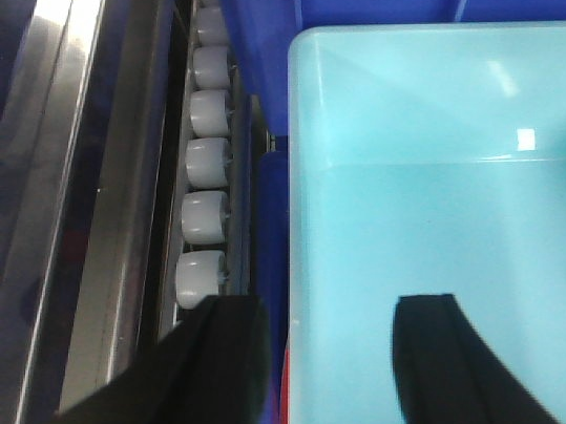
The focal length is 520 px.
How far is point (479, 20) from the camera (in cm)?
24.0
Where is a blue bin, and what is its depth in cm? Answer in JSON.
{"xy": [484, 163], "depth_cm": 31.4}
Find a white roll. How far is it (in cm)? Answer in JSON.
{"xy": [200, 273], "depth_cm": 29.2}
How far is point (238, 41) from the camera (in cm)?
27.8
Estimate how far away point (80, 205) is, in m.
0.304
